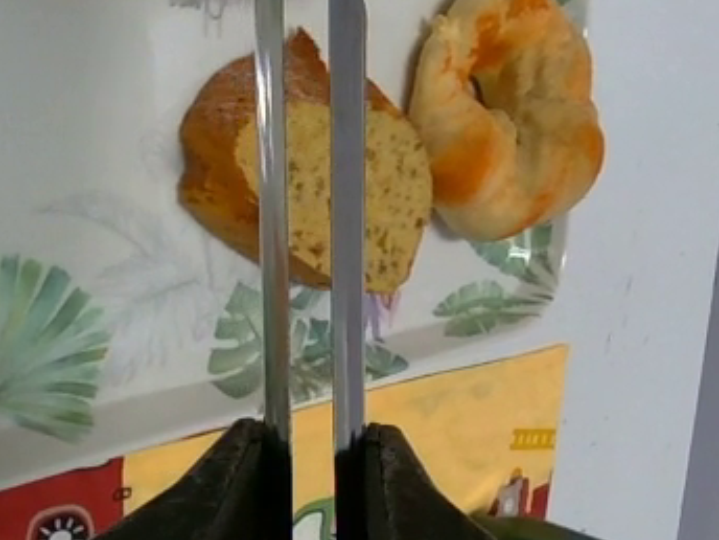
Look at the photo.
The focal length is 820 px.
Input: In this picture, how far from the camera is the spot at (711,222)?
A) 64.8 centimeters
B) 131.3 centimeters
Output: A) 64.8 centimeters
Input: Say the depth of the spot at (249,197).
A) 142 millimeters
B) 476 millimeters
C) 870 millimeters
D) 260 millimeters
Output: D) 260 millimeters
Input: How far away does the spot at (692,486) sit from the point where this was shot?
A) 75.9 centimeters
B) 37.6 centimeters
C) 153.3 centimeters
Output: A) 75.9 centimeters
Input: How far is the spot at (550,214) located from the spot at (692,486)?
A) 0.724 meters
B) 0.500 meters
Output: B) 0.500 meters
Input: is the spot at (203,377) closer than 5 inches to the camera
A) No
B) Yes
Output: A) No
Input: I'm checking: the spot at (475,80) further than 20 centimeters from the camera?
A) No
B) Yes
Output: B) Yes
